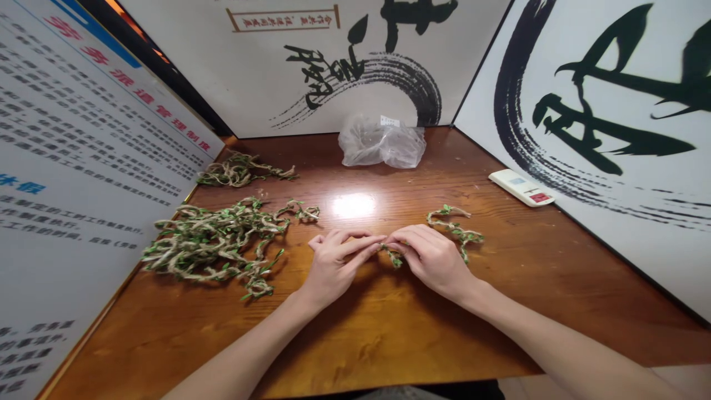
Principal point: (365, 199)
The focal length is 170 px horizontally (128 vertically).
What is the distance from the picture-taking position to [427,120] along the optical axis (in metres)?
0.559

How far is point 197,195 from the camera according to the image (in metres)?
0.400

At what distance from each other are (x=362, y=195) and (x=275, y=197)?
0.189 m

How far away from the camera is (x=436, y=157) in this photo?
46.1 centimetres

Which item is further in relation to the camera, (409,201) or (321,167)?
(321,167)

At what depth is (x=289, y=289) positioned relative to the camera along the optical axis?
261mm

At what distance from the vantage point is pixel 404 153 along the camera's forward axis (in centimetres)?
41.7

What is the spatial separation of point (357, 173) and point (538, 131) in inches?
15.03

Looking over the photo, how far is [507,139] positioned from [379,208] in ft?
1.223

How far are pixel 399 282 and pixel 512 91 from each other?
21.54 inches

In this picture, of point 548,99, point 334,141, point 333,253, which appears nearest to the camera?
point 333,253

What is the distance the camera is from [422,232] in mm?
226

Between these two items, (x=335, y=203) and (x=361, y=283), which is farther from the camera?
(x=335, y=203)

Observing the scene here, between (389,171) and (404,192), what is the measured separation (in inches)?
3.49

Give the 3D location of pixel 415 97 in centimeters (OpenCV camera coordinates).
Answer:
(13.9, -37.6, 48.3)

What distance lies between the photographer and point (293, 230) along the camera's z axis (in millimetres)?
325

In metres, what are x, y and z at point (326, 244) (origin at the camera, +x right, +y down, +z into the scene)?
(-0.052, 0.080, 0.234)

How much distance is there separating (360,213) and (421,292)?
191 millimetres

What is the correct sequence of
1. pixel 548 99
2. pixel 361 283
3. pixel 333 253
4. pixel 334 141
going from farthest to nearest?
1. pixel 334 141
2. pixel 548 99
3. pixel 361 283
4. pixel 333 253

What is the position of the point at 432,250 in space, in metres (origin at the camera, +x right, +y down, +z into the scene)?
(0.077, 0.077, 0.198)

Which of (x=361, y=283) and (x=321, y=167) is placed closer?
(x=361, y=283)

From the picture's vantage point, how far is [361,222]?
12.98 inches

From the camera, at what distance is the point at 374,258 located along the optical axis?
0.286m
